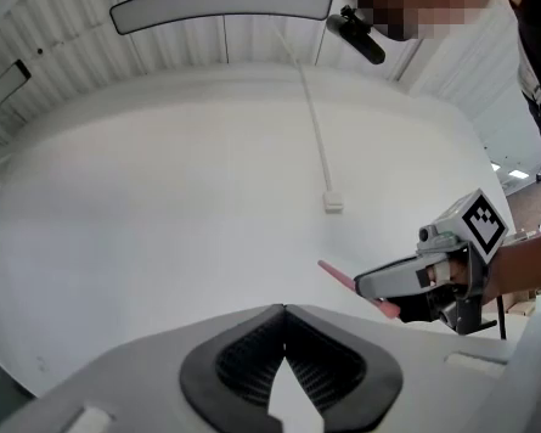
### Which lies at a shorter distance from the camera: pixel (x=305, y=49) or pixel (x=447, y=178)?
pixel (x=447, y=178)

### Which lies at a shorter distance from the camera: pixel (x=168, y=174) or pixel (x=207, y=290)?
pixel (x=207, y=290)

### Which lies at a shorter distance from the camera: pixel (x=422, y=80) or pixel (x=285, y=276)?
pixel (x=285, y=276)

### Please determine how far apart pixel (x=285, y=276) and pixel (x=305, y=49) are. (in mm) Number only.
1683

